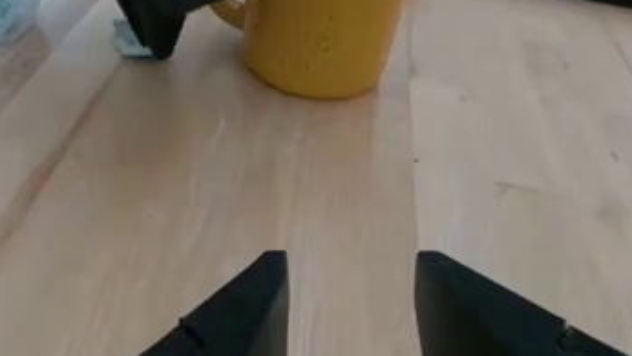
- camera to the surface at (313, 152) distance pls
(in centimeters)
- About 33.9cm
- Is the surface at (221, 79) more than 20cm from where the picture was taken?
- Yep
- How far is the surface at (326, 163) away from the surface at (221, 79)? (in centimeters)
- About 9.7cm
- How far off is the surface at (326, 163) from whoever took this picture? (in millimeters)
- About 333mm
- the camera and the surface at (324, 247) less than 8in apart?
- Nope
